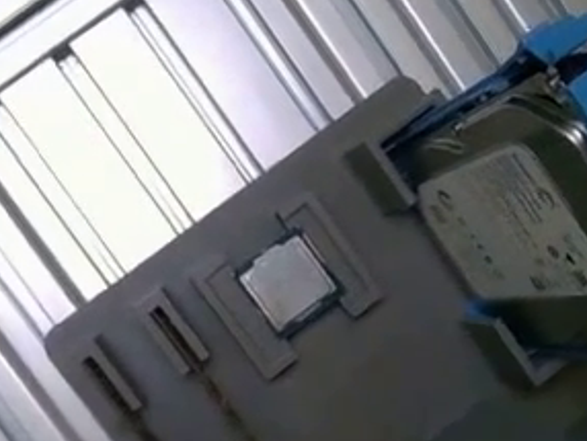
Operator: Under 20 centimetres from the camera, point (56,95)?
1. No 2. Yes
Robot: 1
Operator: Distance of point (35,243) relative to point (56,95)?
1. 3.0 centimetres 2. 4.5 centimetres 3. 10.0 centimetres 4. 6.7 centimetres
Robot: 4
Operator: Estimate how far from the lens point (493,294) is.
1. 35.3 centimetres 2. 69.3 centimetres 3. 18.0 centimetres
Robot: 1
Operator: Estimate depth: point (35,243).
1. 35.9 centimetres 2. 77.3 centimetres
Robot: 1
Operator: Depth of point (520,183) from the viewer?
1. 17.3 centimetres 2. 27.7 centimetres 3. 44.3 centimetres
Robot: 2
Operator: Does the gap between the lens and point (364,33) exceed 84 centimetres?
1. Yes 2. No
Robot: 2
